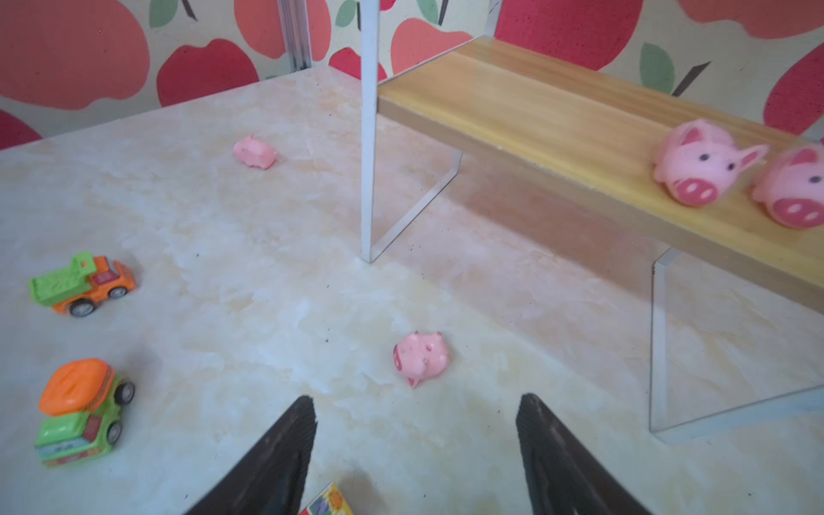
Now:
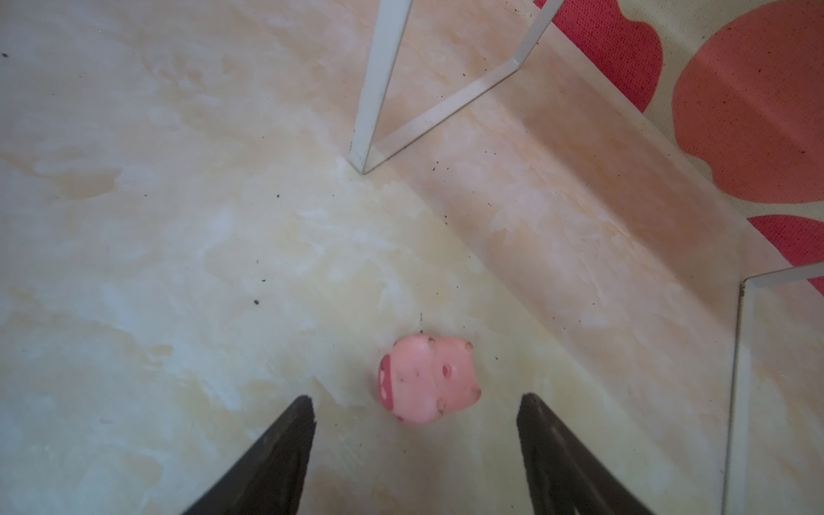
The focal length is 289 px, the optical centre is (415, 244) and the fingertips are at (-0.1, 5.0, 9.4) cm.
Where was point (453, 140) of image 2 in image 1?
[421, 229]
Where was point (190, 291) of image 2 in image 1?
[295, 341]
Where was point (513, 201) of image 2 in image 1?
[465, 254]
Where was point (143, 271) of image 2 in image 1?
[272, 336]
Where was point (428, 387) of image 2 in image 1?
[418, 354]
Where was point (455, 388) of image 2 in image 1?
[434, 354]
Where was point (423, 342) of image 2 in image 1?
[413, 336]
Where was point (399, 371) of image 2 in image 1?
[401, 350]
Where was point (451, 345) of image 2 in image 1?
[429, 334]
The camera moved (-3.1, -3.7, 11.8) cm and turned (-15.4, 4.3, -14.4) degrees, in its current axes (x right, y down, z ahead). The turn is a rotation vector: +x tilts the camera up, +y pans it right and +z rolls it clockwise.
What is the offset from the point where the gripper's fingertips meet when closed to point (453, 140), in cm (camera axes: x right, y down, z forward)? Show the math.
Same point in image 1: (421, 229)
Lens distortion: small
Without the rotation = (421, 229) rotated by (15.4, -4.3, 14.4) degrees = (413, 148)
Disparity in x = 413 - 453 = -40 px
Pixels from centre = 413 - 415 = -2 px
Depth = (focal length * move right - pixels from centre * move ahead) / disparity = (289 * (-3.1) - (-2) * 11.8) / (-40) = (-895.9 - (-23.6)) / (-40) = -872.3 / (-40) = 21.8 cm
Right of the camera: about 2.9 cm
Down from the camera: about -7.3 cm
From the fingertips = (right, down, depth) - fingertips = (2.9, -7.3, 21.8) - (-0.1, 5.0, 9.4) = (3.0, -12.3, 12.4) cm
Between the fingers? no
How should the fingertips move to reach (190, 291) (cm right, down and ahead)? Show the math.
Same point in image 1: (295, 341)
Lens distortion: small
Without the rotation = (295, 341) rotated by (15.4, -4.3, 14.4) degrees = (263, 228)
Disparity in x = 263 - 190 = 73 px
Pixels from centre = 263 - 415 = -152 px
Depth = (focal length * move right - pixels from centre * move ahead) / disparity = (289 * (-3.1) - (-152) * 11.8) / 73 = (-895.9 - (-1793.6)) / 73 = 897.7 / 73 = 12.3 cm
Right of the camera = (x - centre x) * depth / focal length = (190 - 415) * 12.3 / 289 = -9.6 cm
Down from the camera = (y - centre y) * depth / focal length = (291 - 244) * 12.3 / 289 = 2.0 cm
From the fingertips = (right, down, depth) - fingertips = (-9.6, 2.0, 12.3) - (-0.1, 5.0, 9.4) = (-9.5, -3.0, 2.9) cm
Between the fingers? no
